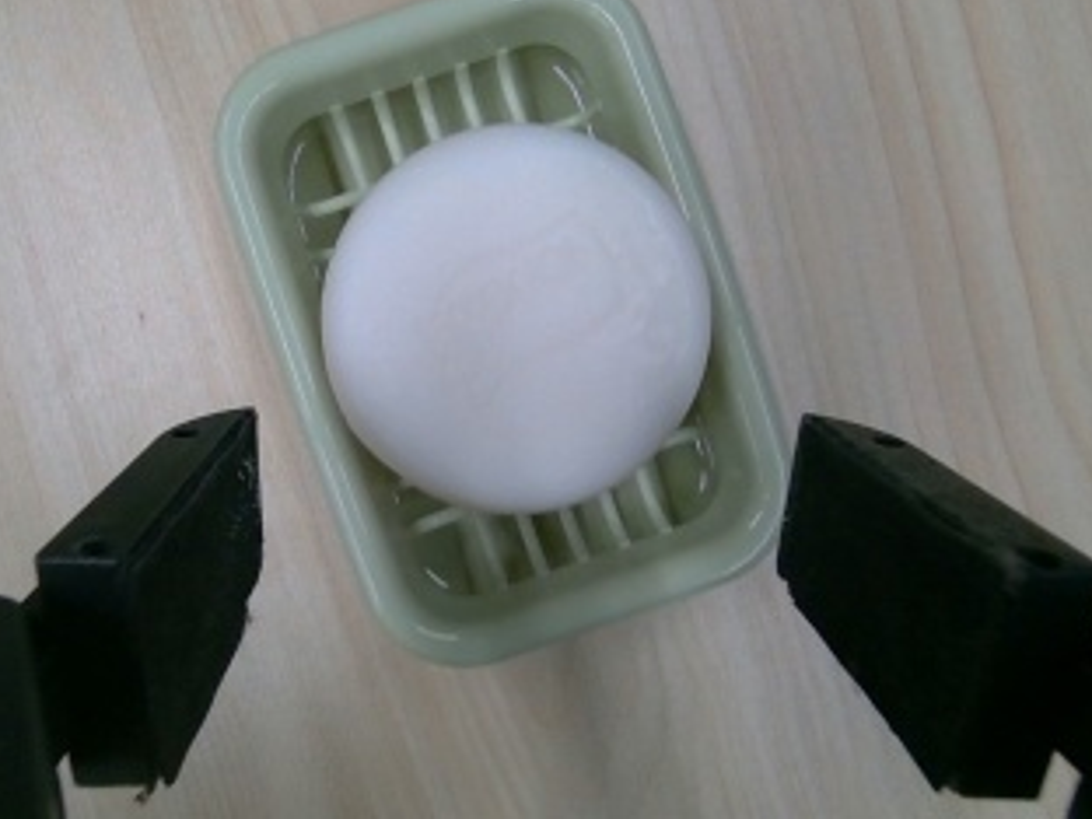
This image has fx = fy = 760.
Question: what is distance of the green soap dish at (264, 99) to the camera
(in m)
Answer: Roughly 0.140 meters.

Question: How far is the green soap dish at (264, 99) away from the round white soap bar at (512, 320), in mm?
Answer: Roughly 65 millimeters.

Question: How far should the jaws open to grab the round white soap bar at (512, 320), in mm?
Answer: Roughly 62 millimeters.

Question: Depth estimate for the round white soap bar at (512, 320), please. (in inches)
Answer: Roughly 4.7 inches.

